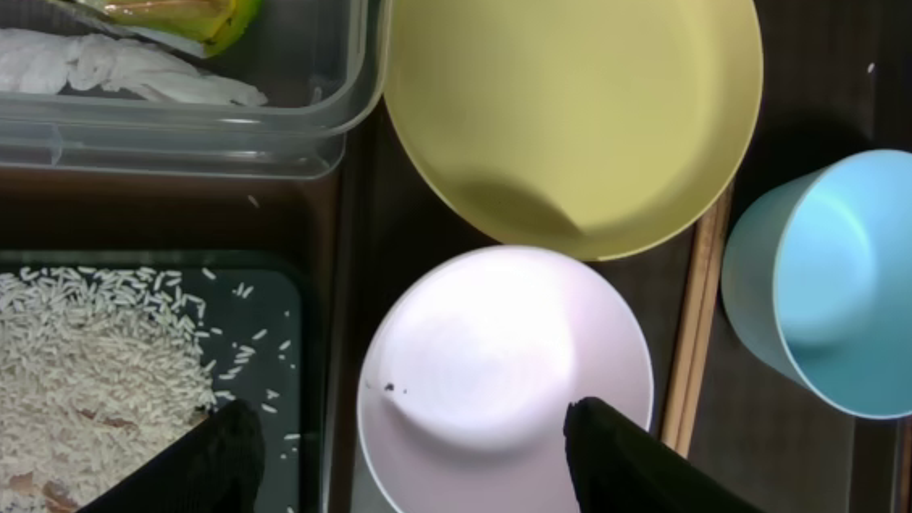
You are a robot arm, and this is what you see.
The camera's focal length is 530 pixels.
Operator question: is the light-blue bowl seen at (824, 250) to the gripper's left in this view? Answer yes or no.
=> No.
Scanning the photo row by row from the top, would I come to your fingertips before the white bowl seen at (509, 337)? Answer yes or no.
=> No.
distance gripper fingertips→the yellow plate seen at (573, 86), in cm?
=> The straight-line distance between the gripper tips and the yellow plate seen at (573, 86) is 21 centimeters.
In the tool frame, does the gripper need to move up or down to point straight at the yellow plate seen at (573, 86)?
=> In the gripper's frame, the vertical direction toward the yellow plate seen at (573, 86) is up.
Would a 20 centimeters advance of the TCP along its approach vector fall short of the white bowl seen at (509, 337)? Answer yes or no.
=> No.
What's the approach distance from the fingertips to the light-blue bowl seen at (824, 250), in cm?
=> Only counting the approach direction, the light-blue bowl seen at (824, 250) is forward of the fingertip plane by 18 centimeters.
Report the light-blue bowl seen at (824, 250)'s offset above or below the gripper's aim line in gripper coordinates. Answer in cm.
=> The up/down offset of the light-blue bowl seen at (824, 250) from the tool axis, in the end effector's frame, is 5 centimeters down.
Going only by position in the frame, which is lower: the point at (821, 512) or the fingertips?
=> In the frame, the point at (821, 512) appears lower than the fingertips.
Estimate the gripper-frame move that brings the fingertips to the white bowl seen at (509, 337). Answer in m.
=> The fingertips will meet the white bowl seen at (509, 337) after a gripper-frame move of 0.05 meters right, 0.08 meters down and 0.13 meters forward.
